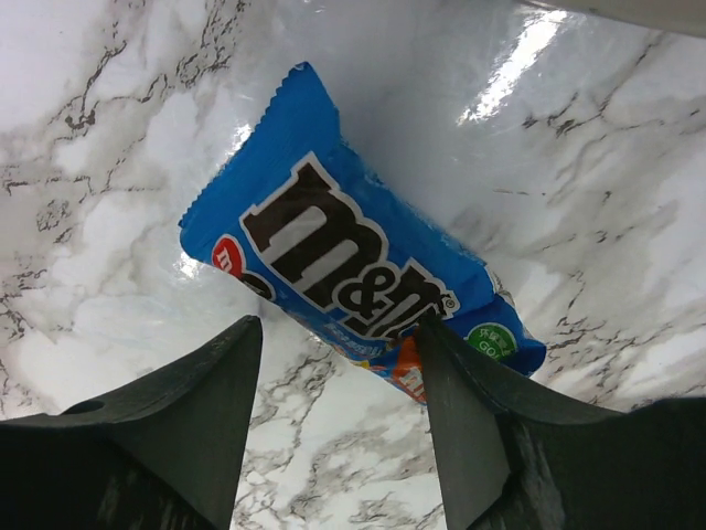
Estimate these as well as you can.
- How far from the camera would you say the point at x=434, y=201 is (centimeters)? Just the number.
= 13
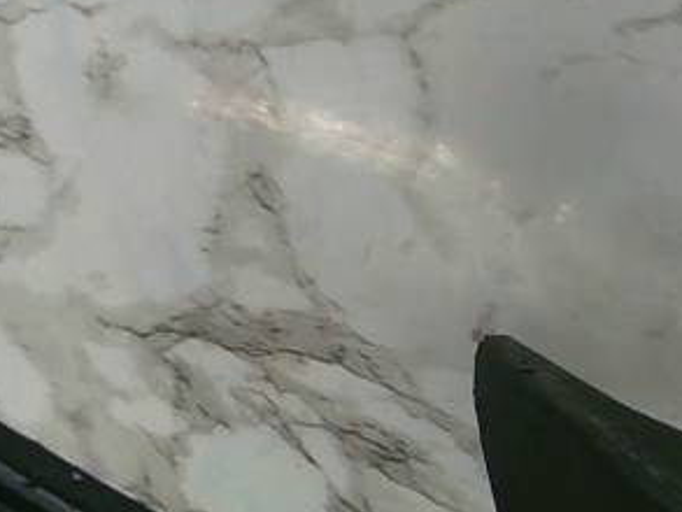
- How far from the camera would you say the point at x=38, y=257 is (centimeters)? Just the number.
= 29
